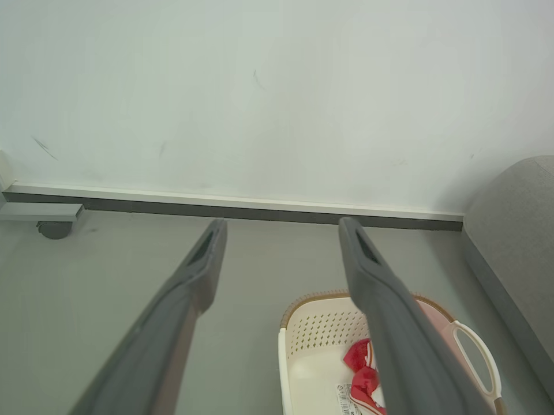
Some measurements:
- What is the Euclidean distance between the surface at (446, 260) and the label @ (346, 397)? In metres, please.
- approximately 0.457 metres
- Need depth of the surface at (281, 301) from the camera. In metres, please.
- approximately 0.583 metres
- What distance separates the surface at (41, 230) from the camera? In metres, please.
- approximately 0.597 metres
- In terms of distance to the camera, which is greater: the label @ (346, 397) or the surface at (446, 260)?
- the surface at (446, 260)
- Depth to the surface at (93, 130), please. In metres, please.
- approximately 0.575 metres
